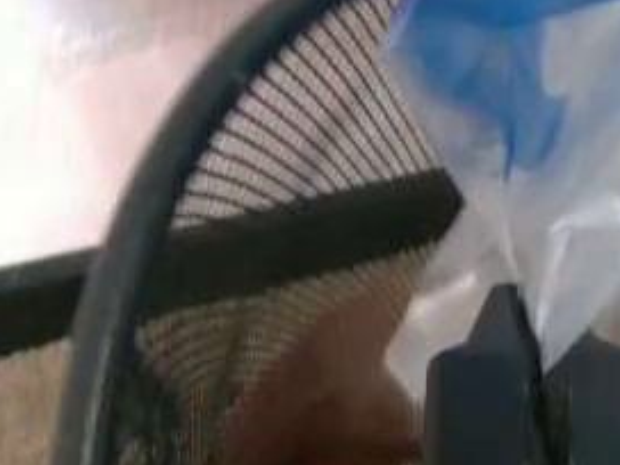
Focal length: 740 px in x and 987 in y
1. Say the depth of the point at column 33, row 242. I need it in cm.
40.9
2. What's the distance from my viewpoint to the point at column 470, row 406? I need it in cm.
11.0
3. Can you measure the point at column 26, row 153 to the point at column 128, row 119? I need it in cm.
4.6
